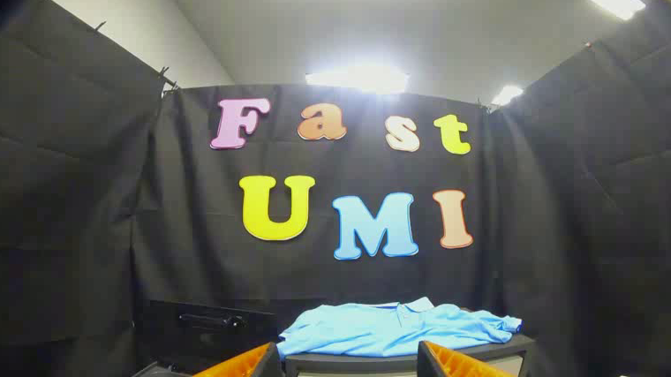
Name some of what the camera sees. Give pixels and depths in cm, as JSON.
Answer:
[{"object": "light blue shirt", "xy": [395, 327], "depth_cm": 43.7}]

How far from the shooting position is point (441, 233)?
1.152 m

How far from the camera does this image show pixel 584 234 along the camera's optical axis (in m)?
0.704

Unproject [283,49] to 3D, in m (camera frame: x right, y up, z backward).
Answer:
(-0.517, 1.564, -2.489)

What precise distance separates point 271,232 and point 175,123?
80.5 cm

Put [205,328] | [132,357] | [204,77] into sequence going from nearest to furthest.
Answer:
[205,328], [132,357], [204,77]

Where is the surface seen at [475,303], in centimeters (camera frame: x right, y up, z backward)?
(59.8, -54.8, -103.8)

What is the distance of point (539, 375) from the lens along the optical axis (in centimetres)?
64.1

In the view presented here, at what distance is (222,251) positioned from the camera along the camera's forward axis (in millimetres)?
1097

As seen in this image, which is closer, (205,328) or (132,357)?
(205,328)

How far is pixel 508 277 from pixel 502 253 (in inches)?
4.84

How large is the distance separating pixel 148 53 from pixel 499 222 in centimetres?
222.1

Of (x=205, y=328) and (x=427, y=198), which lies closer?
(x=205, y=328)

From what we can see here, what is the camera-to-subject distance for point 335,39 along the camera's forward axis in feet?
7.780

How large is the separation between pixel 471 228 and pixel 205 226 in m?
1.141

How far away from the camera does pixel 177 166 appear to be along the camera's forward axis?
1167 mm

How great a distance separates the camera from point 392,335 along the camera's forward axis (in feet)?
1.306

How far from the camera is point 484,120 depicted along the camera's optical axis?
1365mm
